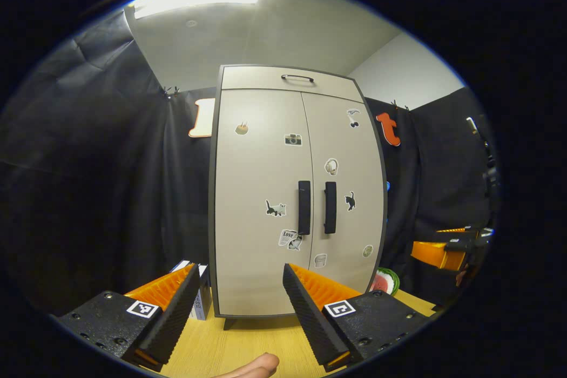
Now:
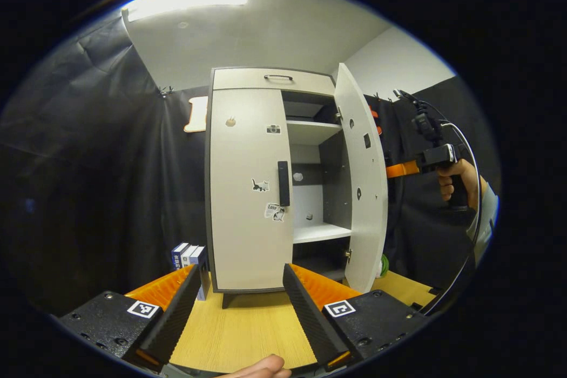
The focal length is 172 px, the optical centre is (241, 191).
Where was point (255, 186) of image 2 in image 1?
[269, 208]
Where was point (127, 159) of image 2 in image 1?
[123, 167]
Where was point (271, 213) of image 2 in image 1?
[286, 241]
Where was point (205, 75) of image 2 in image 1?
[213, 76]
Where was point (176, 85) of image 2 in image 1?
[183, 85]
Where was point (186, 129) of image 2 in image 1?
[190, 134]
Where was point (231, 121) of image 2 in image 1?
[243, 128]
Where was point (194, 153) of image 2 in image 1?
[198, 162]
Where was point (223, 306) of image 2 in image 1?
[225, 328]
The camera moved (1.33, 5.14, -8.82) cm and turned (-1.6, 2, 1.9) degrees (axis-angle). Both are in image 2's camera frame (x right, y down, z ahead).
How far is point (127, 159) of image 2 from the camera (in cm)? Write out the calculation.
Match in image 1: (123, 167)
Lens distortion: too large to triangulate
Depth by eye ~ 64.2 cm
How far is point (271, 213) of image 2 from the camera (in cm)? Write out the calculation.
Match in image 1: (286, 241)
Lens distortion: too large to triangulate
Depth by eye ~ 50.7 cm
